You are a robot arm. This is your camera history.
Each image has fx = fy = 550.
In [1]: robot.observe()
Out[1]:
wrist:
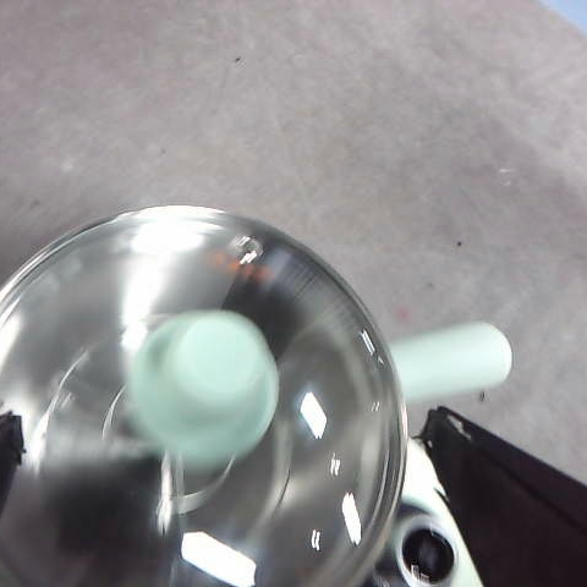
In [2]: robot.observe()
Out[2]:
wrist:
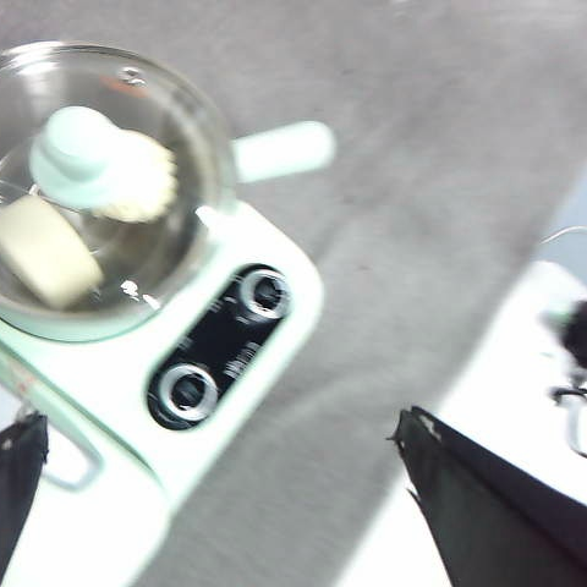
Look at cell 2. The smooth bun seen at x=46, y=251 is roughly 4 cm across.
